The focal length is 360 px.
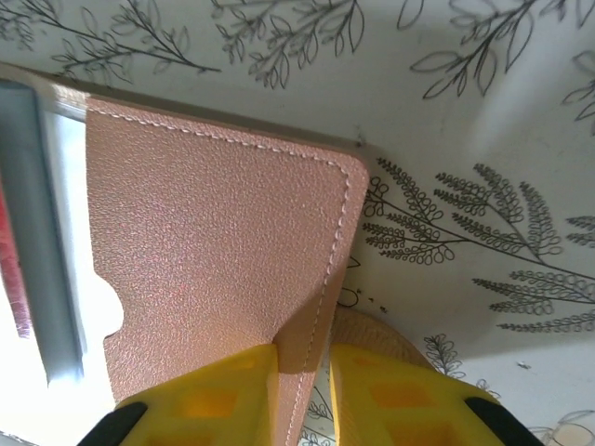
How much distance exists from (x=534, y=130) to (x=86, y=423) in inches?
6.88

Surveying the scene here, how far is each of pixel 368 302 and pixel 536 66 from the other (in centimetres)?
5.9

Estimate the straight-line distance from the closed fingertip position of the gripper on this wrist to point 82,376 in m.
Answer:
0.084

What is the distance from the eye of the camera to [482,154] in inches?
2.75

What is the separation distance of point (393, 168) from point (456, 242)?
21mm

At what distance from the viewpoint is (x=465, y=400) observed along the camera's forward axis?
6.2 cm

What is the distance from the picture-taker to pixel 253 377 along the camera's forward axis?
7.2cm

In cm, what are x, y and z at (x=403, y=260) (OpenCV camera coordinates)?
(2.3, 0.9, 8.3)

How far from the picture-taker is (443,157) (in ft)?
0.235

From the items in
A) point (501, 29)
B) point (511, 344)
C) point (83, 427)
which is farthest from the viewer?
point (83, 427)

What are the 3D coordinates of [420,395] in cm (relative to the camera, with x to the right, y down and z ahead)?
(2.3, 3.3, 6.8)

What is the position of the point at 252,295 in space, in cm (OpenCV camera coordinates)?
(-1.1, 1.7, 8.5)

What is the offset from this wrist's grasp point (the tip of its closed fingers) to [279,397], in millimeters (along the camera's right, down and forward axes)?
(-7, 12, 4)

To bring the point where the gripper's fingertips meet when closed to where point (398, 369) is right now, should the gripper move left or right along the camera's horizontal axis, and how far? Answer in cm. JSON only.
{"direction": "right", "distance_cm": 1.9}

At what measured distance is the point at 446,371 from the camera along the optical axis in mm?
93

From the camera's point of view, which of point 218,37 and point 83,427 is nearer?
point 218,37

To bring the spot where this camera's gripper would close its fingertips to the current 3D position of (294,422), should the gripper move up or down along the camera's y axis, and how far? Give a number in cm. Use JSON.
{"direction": "down", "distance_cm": 2.1}

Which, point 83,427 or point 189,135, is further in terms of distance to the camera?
point 83,427

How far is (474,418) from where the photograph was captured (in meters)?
0.057

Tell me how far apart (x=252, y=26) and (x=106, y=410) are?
136mm

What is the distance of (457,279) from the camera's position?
82mm

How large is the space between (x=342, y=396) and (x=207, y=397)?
0.087 feet

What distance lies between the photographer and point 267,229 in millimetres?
78

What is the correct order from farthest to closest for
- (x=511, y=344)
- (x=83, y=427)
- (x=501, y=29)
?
(x=83, y=427)
(x=511, y=344)
(x=501, y=29)

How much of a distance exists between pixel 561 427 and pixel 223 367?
0.288 ft

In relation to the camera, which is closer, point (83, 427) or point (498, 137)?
point (498, 137)

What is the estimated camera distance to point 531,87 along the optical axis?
6.4 centimetres
